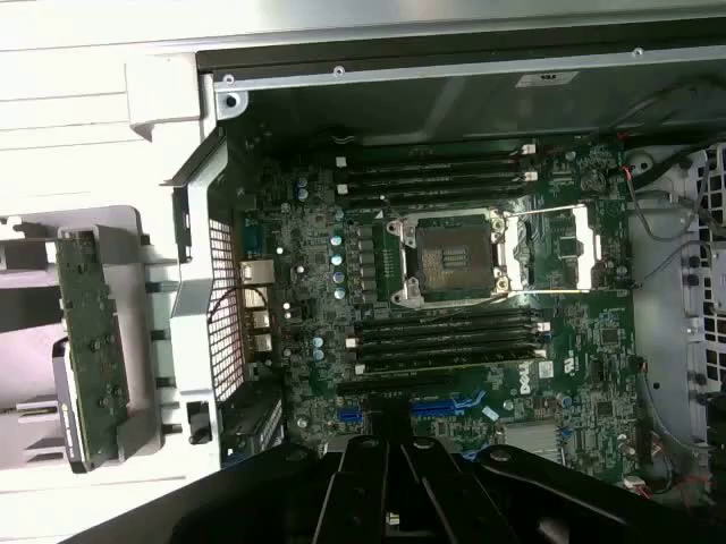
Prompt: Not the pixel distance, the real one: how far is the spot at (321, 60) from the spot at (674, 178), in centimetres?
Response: 33.3 centimetres

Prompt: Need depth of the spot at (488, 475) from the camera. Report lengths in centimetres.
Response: 9.9 centimetres

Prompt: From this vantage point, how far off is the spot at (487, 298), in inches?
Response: 14.0 inches

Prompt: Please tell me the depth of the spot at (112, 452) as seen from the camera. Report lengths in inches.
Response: 12.8 inches

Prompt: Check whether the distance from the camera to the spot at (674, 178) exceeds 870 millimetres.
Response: no

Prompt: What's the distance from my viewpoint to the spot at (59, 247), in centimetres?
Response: 28.7 centimetres

